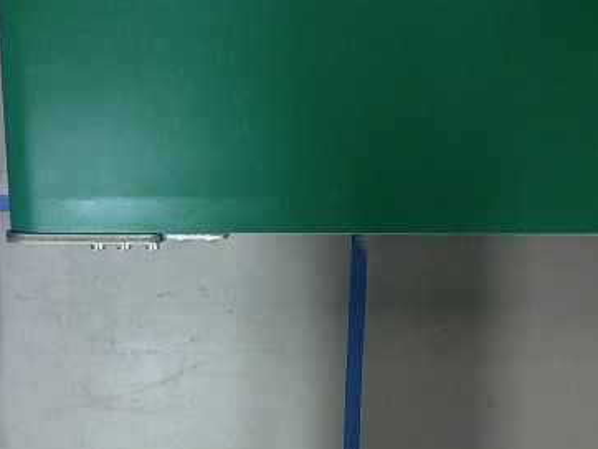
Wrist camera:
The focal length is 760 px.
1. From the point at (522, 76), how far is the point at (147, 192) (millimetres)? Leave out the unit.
200
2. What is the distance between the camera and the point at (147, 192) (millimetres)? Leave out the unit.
397
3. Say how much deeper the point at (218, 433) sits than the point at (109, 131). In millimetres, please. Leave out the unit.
90
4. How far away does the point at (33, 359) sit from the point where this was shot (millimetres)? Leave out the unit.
477
